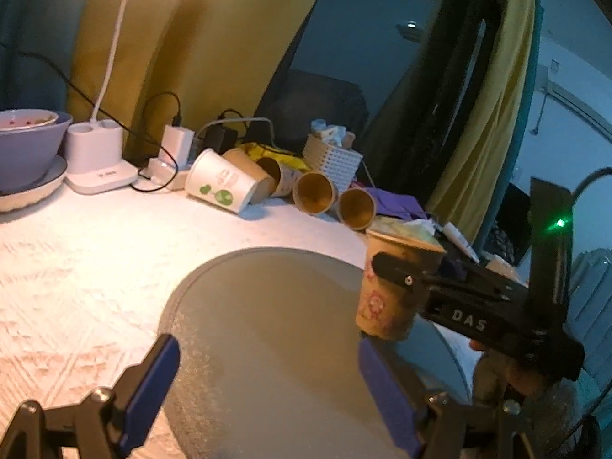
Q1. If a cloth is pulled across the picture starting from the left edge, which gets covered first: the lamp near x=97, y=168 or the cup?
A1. The lamp.

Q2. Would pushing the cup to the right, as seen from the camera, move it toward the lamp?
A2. No.

